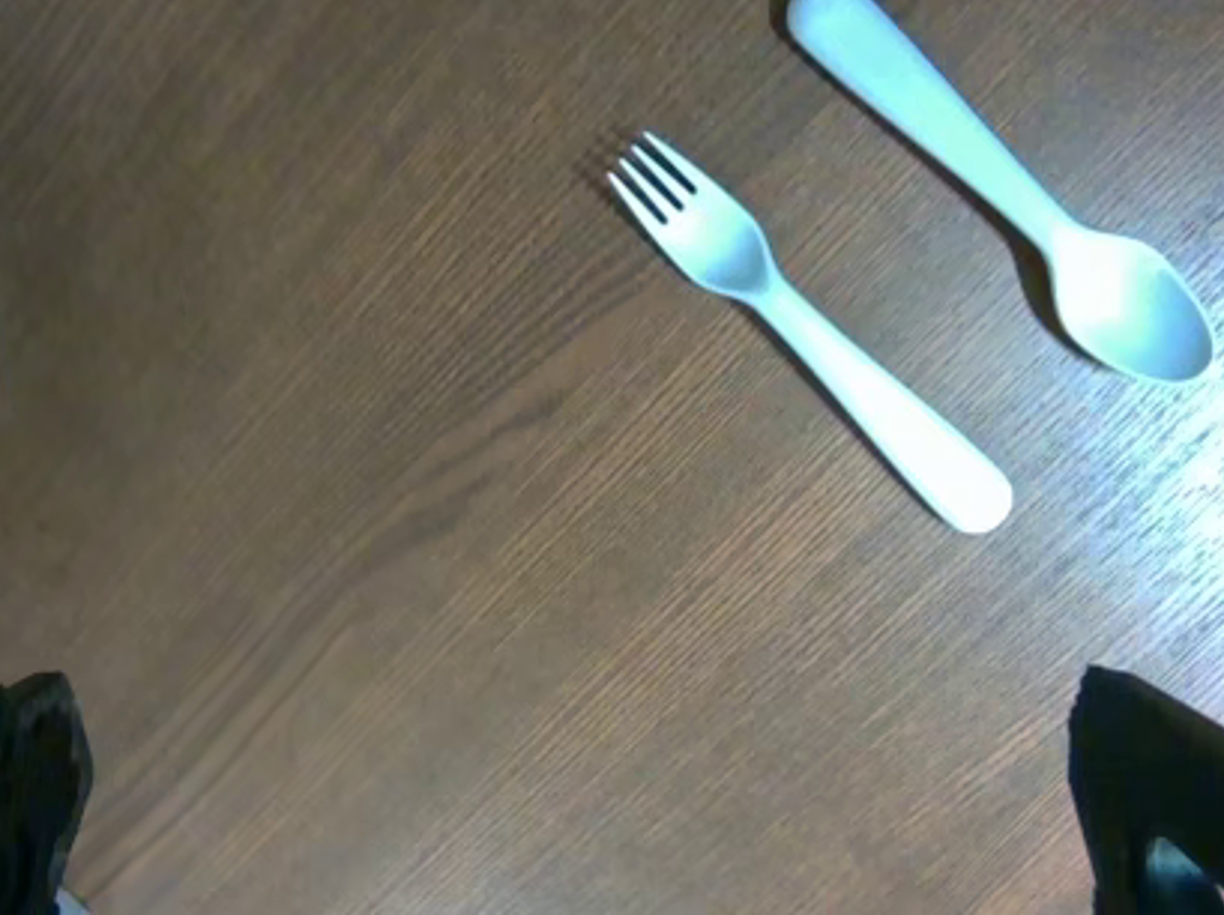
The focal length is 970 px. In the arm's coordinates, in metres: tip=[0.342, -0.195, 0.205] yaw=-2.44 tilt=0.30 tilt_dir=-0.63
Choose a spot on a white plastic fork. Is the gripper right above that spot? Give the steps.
White plastic fork: pixel (704, 231)
Spot straight below the gripper: (608, 392)
Error right in the image ≈ 0.028 m
Error up in the image ≈ 0.051 m
Image right, in the arm's axes = (cos(yaw), sin(yaw)) = (cos(-2.44), sin(-2.44)) = (-0.764, -0.645)
Image up, in the arm's axes = (-sin(yaw), cos(yaw)) = (0.645, -0.764)
Move = error right · image right + error up · image up = 0.028 · (-0.764, -0.645) + 0.051 · (0.645, -0.764) = (0.012, -0.057) m
Target = tip + move = (0.342, -0.195) + (0.012, -0.057) = (0.354, -0.252) m
Length of the move = √(0.012² + (-0.057)²) = 0.058 m
Lined up (within 0.02 m)? 0.058 ≥ 0.02, so no
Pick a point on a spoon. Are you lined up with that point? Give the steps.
Spoon: pixel (1132, 312)
Spot straight below the gripper: (608, 392)
Error right in the image ≈ 0.153 m
Error up in the image ≈ 0.028 m
Image right, in the arm's axes = (cos(yaw), sin(yaw)) = (cos(-2.44), sin(-2.44)) = (-0.764, -0.645)
Image up, in the arm's axes = (-sin(yaw), cos(yaw)) = (0.645, -0.764)
Move = error right · image right + error up · image up = 0.153 · (-0.764, -0.645) + 0.028 · (0.645, -0.764) = (-0.099, -0.120) m
Target = tip + move = (0.342, -0.195) + (-0.099, -0.120) = (0.243, -0.315) m
Length of the move = √((-0.099)² + (-0.120)²) = 0.156 m
Lined up (within 0.02 m)? 0.156 ≥ 0.02, so no
